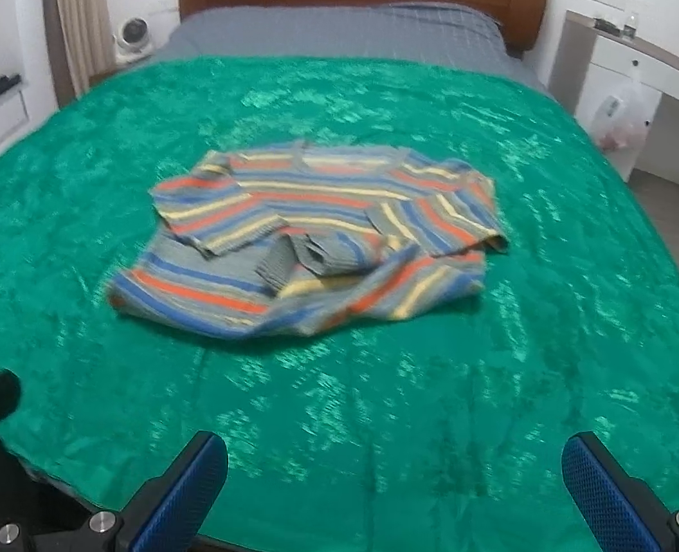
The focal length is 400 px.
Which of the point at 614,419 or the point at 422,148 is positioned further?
the point at 422,148

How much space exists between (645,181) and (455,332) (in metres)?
2.54

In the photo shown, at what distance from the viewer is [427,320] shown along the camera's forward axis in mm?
343

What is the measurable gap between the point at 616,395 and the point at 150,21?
2642 millimetres

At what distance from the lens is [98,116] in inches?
32.30

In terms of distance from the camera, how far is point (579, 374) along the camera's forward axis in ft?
1.00

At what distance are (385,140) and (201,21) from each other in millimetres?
1549

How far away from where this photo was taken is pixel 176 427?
0.28 meters

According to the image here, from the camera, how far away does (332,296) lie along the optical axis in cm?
33.2

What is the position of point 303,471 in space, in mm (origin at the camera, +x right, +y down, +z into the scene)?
(-29, 140, 262)

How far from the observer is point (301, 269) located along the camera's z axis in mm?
347

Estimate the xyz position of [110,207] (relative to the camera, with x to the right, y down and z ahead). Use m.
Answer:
(-0.329, -0.104, 0.495)

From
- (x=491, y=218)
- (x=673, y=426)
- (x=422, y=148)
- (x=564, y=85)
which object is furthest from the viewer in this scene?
(x=564, y=85)

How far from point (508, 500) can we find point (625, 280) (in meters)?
0.32

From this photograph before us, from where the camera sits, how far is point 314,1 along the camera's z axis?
1.59m

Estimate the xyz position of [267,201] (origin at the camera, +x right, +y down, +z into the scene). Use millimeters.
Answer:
(-92, -94, 488)

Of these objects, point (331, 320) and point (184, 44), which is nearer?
point (331, 320)

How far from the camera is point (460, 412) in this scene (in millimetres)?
287

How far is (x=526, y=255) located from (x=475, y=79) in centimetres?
81.9

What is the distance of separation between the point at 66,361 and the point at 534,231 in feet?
1.82

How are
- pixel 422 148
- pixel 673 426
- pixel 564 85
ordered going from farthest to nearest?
pixel 564 85 > pixel 422 148 > pixel 673 426

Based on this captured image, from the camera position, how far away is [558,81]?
66.24 inches
